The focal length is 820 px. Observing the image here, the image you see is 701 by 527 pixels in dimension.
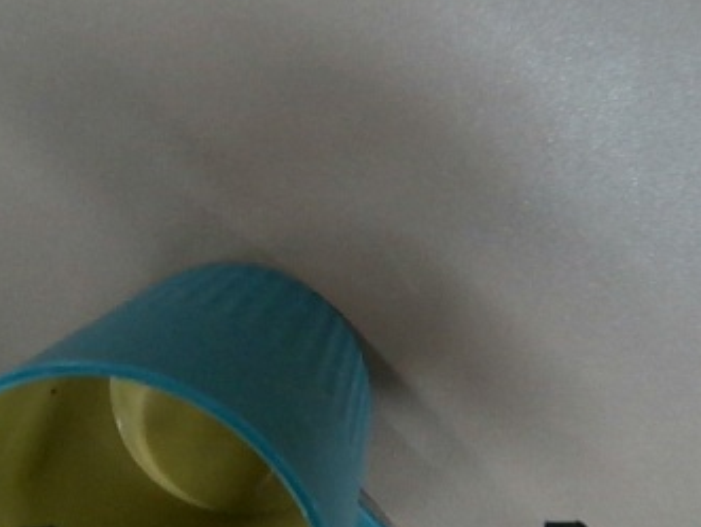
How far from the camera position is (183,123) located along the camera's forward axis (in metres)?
0.213

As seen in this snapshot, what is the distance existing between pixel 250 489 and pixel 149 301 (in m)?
0.070

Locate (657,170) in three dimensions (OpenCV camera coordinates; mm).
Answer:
(76, -23, 202)

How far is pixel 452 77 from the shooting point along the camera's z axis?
20.3 centimetres

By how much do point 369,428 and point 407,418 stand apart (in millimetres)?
11

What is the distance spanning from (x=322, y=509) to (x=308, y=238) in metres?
0.085

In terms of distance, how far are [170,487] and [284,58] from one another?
12.2 cm

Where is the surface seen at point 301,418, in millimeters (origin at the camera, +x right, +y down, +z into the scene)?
(-9, 30, 160)

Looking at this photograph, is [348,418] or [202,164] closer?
[348,418]

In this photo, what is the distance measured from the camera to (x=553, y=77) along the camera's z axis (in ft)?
0.657

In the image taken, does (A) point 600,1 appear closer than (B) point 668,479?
Yes

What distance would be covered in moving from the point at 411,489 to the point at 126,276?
98mm

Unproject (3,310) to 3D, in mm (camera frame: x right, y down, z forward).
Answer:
(-97, 13, 229)

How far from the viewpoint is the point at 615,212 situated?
0.206 metres

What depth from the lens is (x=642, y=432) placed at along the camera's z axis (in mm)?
217

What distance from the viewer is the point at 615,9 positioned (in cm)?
19.5

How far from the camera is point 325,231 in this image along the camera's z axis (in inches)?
8.46

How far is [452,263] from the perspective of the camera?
0.698 ft

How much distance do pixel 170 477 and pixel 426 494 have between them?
7.1 centimetres

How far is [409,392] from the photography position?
0.222 metres
